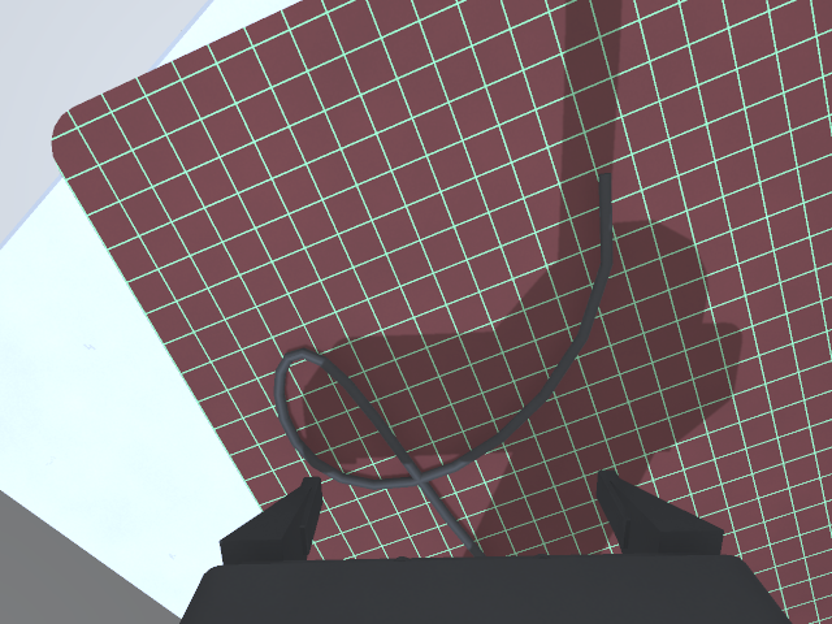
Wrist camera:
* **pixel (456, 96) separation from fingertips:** 12.4 centimetres
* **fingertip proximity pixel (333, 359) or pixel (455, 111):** pixel (333, 359)
